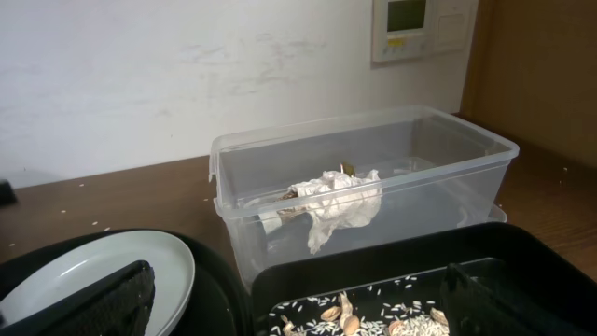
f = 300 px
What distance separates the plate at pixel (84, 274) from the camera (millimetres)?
Approximately 334 millimetres
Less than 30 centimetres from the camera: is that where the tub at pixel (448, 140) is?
No
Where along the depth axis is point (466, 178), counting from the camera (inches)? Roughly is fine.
Approximately 13 inches
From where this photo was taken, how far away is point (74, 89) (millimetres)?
Approximately 514 millimetres
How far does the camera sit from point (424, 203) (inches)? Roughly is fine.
Approximately 13 inches
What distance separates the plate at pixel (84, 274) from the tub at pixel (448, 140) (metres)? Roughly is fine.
Approximately 0.49 metres
